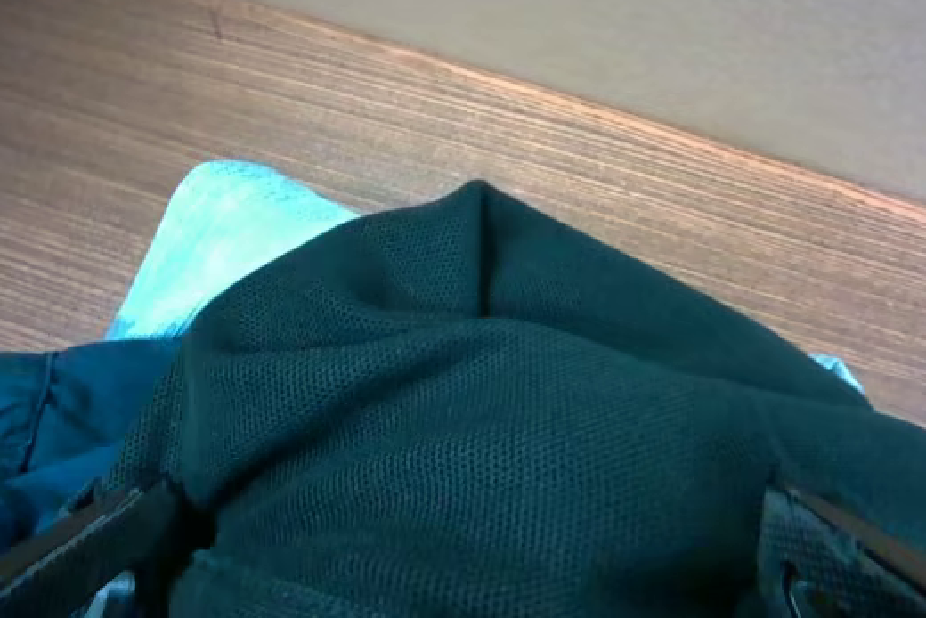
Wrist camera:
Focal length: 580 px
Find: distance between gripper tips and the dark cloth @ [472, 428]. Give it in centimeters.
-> 1.6 centimeters
